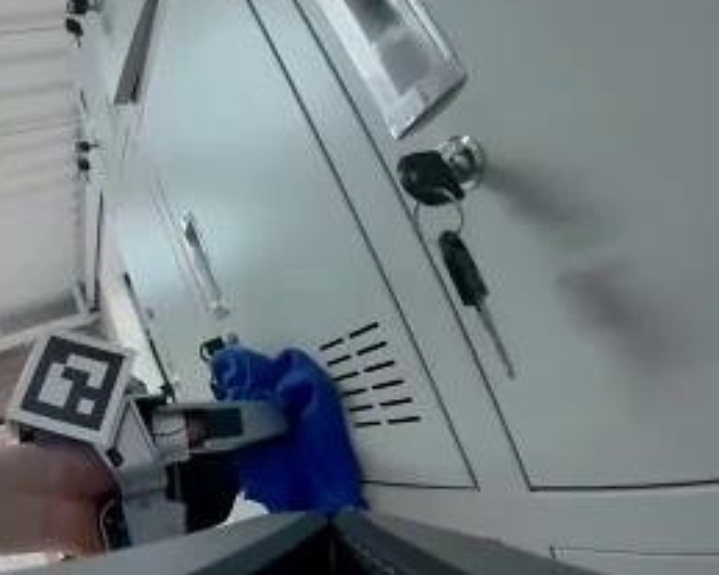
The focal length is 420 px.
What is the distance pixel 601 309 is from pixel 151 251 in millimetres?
523

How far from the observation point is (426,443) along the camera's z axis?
21.6 cm

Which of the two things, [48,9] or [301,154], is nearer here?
[301,154]

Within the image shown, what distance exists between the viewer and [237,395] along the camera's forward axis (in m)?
0.304

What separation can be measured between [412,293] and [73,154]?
295.3cm

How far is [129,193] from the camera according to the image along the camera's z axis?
52.6cm

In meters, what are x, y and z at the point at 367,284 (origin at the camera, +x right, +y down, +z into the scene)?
(0.004, -0.002, 0.217)

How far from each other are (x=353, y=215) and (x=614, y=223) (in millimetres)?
123

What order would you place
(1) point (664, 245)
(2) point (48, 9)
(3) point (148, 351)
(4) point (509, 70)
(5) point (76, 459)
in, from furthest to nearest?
1. (3) point (148, 351)
2. (2) point (48, 9)
3. (5) point (76, 459)
4. (4) point (509, 70)
5. (1) point (664, 245)

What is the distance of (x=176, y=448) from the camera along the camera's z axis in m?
0.244

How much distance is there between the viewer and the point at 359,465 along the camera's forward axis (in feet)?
0.900

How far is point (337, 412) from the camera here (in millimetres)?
272

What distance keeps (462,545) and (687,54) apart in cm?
14.0

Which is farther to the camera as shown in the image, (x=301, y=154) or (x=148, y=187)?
(x=148, y=187)

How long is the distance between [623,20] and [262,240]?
24.0cm

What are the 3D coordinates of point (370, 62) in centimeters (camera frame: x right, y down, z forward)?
(0.6, -10.0, 17.5)

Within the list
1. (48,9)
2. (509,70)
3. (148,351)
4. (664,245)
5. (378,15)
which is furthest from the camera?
(148,351)

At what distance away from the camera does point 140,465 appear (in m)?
0.217

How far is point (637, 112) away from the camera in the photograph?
0.109m

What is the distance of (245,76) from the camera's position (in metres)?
0.247

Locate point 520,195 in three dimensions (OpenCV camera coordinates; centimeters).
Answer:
(5.7, -3.3, 14.4)

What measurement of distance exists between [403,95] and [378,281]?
0.089 metres

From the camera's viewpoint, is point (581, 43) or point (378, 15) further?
point (378, 15)
